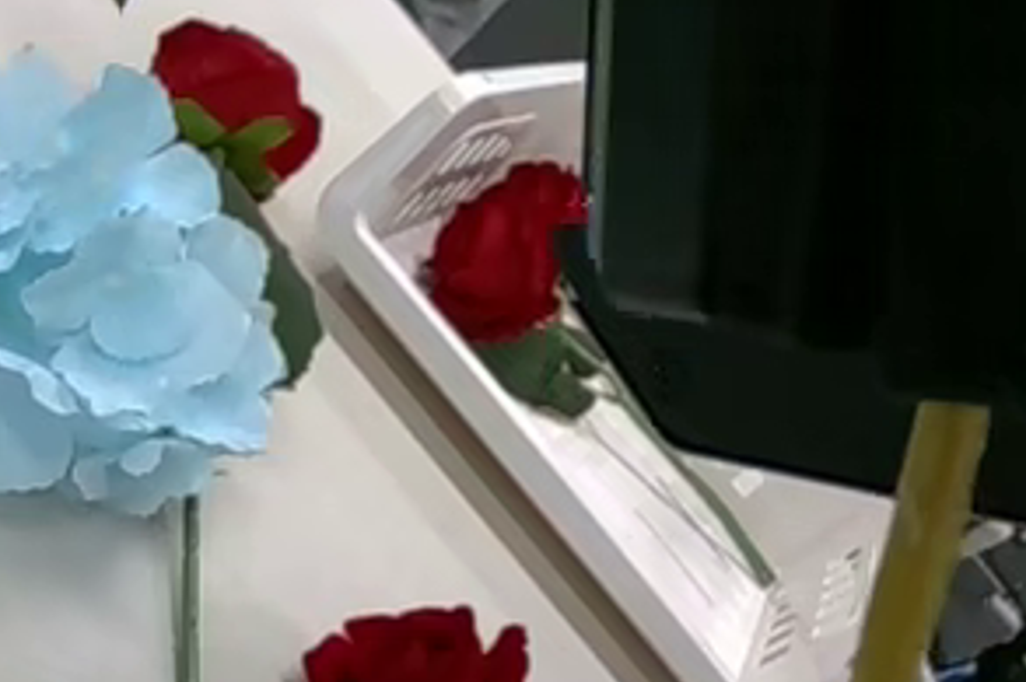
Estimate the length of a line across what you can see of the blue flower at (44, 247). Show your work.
True size ~ 12.3 cm
Endpoints: (3, 492), (72, 89)
Size in pixels = sqrt((72 - 3)**2 + (492 - 89)**2) = 409 px
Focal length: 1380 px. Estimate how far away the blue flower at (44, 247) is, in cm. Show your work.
Depth = focal length * true size / size in pixels = 1380 * 12.3 / 409 = 41.5 cm
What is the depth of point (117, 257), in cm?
40.7
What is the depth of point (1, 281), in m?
0.40
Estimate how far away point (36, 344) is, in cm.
41.1
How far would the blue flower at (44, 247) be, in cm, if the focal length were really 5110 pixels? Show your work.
Depth = focal length * true size / size in pixels = 5110 * 12.3 / 409 = 153.7 cm
